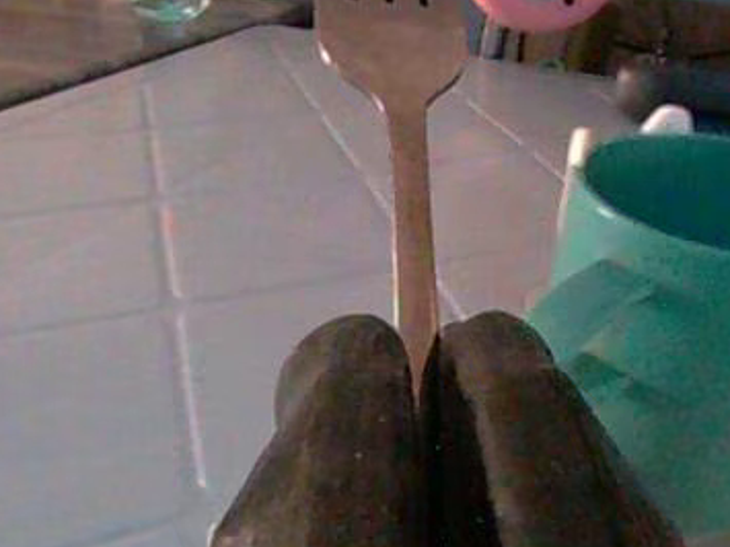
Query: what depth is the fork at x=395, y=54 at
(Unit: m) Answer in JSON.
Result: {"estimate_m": 0.131}
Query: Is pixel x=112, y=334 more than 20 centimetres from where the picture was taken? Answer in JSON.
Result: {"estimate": true}
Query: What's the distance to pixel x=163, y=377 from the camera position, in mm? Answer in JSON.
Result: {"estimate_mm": 268}
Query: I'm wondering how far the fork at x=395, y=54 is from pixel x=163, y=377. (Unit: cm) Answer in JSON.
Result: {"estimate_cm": 16.8}
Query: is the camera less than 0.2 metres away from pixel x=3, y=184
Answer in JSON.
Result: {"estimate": false}
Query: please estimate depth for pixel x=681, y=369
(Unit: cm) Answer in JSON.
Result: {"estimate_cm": 18.4}
